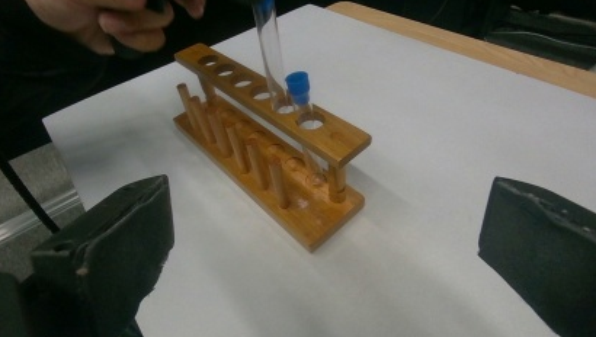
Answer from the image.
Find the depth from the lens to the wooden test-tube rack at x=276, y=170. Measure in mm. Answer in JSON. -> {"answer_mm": 242}
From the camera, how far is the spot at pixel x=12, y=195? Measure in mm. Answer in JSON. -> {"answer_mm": 1183}
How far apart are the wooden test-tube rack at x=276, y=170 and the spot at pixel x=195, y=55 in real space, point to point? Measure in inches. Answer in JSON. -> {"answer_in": 7.0}
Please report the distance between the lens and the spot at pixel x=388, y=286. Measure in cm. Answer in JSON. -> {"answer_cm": 23.6}
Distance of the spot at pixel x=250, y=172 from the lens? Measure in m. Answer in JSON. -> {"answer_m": 0.308}
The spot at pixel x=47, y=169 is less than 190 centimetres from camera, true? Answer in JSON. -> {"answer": true}
